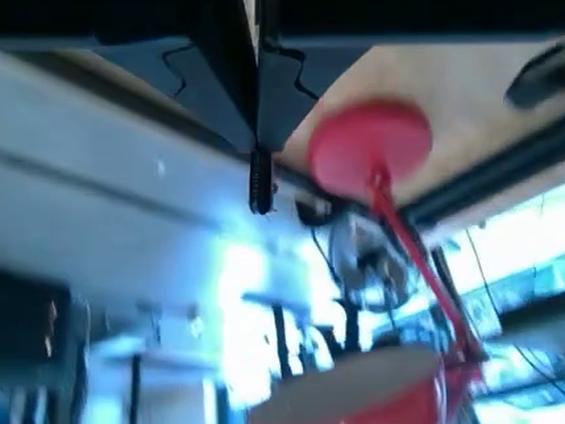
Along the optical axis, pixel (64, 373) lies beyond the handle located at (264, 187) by 8.0ft.
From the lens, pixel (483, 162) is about 1.9ft away.
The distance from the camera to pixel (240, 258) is 8.9ft.
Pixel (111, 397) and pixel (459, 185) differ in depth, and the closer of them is pixel (459, 185).
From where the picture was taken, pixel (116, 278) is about 9.0ft away.
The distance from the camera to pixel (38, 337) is 8.3ft.
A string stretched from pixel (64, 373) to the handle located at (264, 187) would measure 9.5ft.
